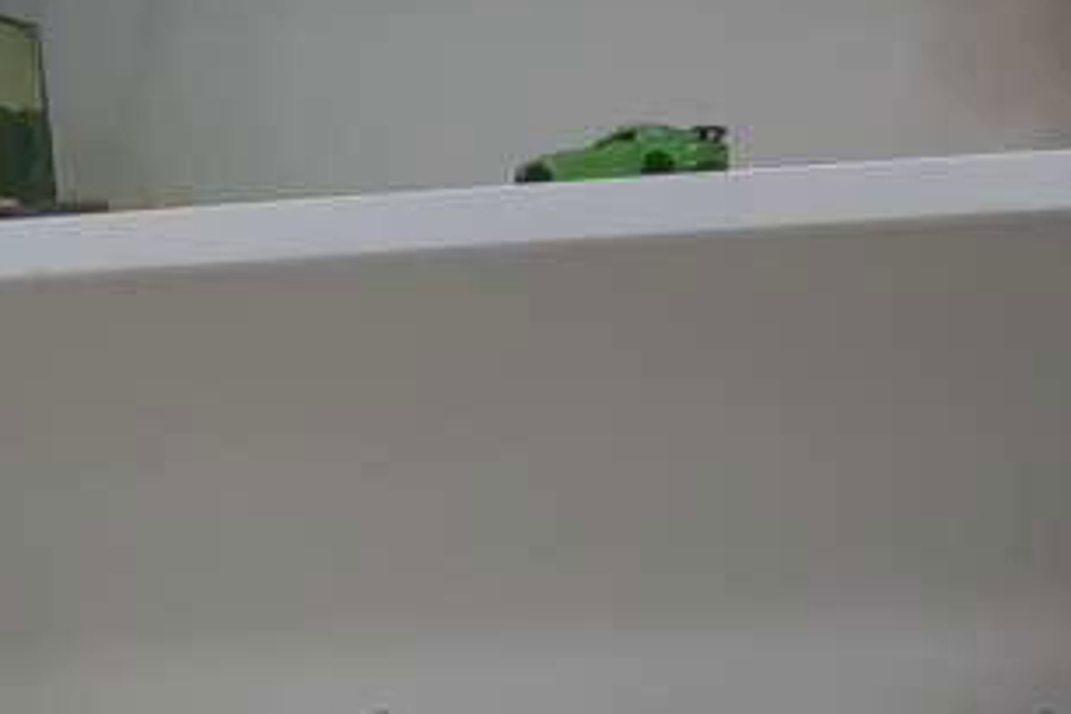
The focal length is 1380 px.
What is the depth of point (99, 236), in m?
0.435
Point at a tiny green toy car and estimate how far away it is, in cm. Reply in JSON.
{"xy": [635, 152], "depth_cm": 50.2}
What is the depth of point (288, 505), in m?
0.682
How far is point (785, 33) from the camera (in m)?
0.651
